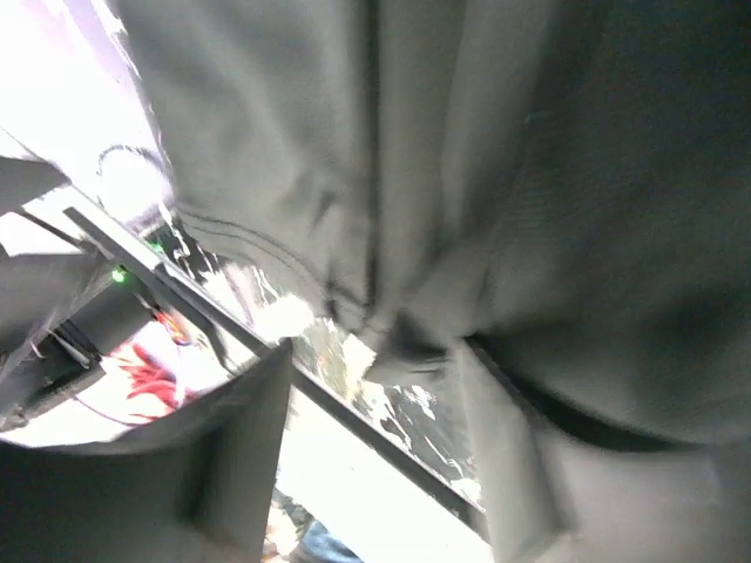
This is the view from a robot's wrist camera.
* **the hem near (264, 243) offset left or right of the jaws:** Left 1.9 inches
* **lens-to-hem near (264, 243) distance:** 7.8 inches
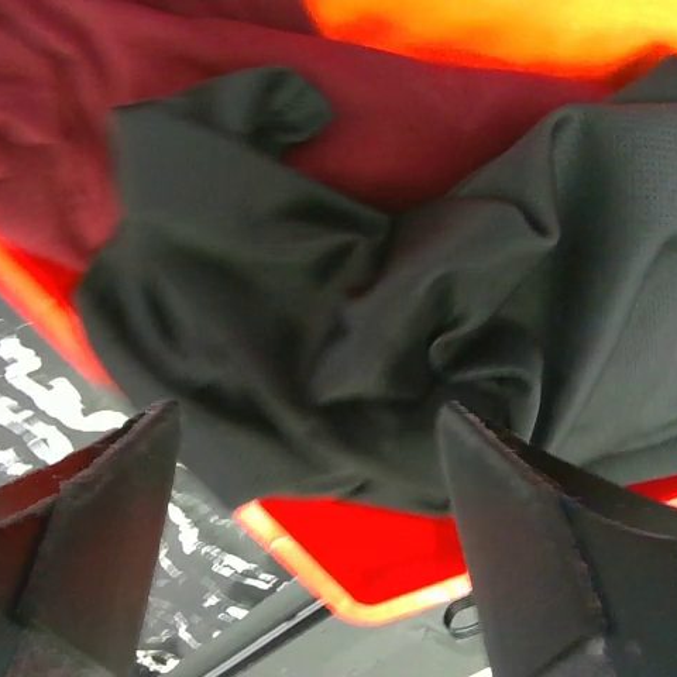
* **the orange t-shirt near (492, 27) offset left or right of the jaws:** Right 1.9 inches
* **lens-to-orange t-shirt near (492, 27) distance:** 5.5 inches
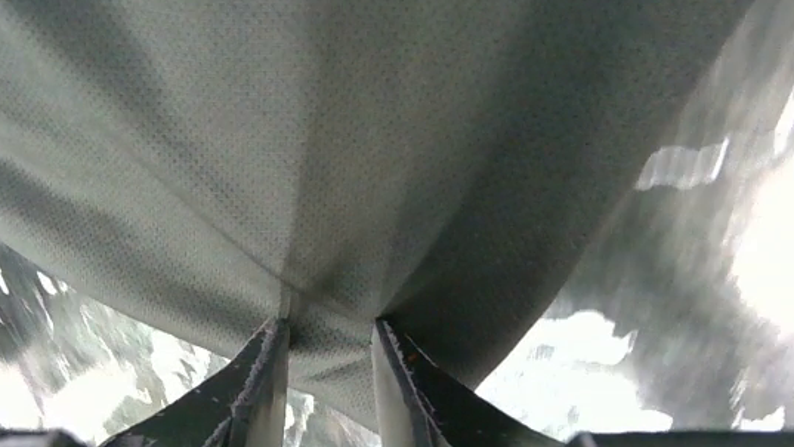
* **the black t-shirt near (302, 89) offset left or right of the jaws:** Left 0.2 inches
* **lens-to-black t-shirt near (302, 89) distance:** 4.3 inches
